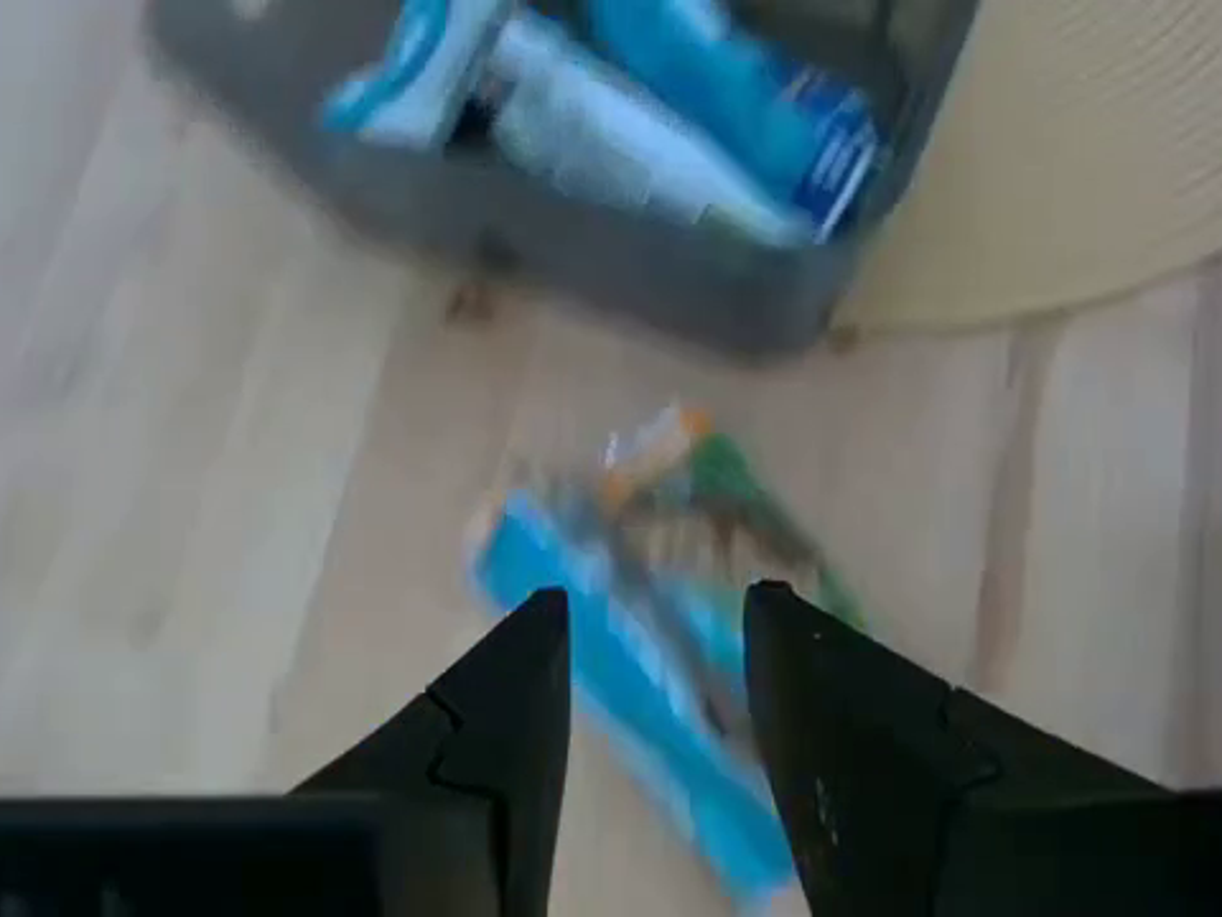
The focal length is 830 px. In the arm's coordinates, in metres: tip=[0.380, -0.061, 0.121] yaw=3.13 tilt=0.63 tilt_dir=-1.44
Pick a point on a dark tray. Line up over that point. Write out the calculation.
Dark tray: pixel (594, 154)
Going straight down, the gripper lands at: (660, 652)
Error right in the picture ≈ -0.015 m
Error up in the picture ≈ 0.147 m
Picture right, in the arm's axes = (cos(yaw), sin(yaw)) = (cos(3.13), sin(3.13)) = (-1.000, 0.012)
Picture up, in the arm's axes = (-sin(yaw), cos(yaw)) = (-0.012, -1.000)
Move = error right × picture right + error up × picture up = -0.015 × (-1.000, 0.012) + 0.147 × (-0.012, -1.000) = (0.013, -0.147) m
New position = tip + move = (0.380, -0.061) + (0.013, -0.147) = (0.393, -0.208) m
Distance to move = √(0.013² + (-0.147)²) = 0.148 m
Lined up before moving (within 0.02 m)? 0.148 ≥ 0.02, so no
